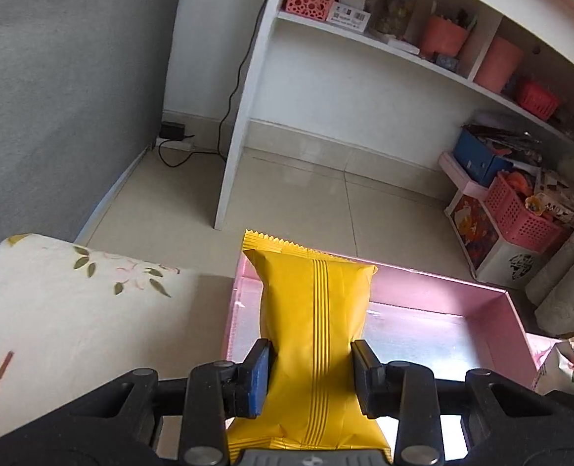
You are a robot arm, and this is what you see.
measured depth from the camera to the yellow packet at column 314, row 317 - 130 mm
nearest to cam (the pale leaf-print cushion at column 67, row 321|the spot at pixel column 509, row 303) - the pale leaf-print cushion at column 67, row 321
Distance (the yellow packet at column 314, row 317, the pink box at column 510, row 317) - 245 mm
